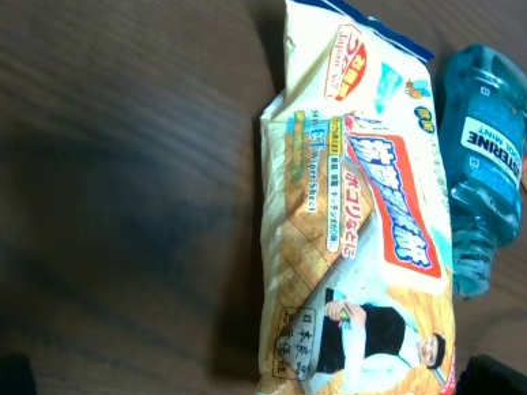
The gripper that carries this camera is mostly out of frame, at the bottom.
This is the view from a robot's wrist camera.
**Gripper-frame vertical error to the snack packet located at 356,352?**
4.8 cm down

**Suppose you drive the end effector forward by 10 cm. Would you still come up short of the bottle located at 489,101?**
yes

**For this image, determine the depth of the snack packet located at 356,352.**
17.1 cm

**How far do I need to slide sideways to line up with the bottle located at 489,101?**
16.1 cm to the right

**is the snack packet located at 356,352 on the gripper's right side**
yes

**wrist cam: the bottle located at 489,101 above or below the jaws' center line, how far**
1.8 cm up

